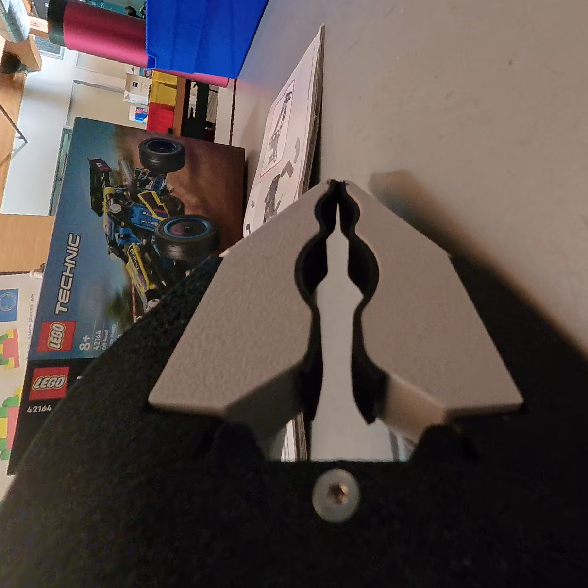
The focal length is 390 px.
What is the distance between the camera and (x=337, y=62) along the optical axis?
0.180m

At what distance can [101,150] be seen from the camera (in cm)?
32.7

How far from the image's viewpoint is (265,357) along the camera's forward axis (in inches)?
3.02

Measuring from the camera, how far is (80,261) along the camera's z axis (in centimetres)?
31.1

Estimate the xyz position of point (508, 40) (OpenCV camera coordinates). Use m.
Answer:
(0.053, -0.063, 0.082)

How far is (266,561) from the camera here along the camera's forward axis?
5.1 cm

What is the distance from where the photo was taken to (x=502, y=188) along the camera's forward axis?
0.086m

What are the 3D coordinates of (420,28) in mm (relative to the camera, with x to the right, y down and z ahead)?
(43, -90, 115)

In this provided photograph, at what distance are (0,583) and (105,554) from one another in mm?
13

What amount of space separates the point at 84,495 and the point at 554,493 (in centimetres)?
6.4

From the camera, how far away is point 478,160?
93 mm

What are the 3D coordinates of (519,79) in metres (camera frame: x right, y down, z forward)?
(0.054, -0.051, 0.080)

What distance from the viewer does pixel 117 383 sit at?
0.248 ft

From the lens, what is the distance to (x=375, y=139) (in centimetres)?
14.3
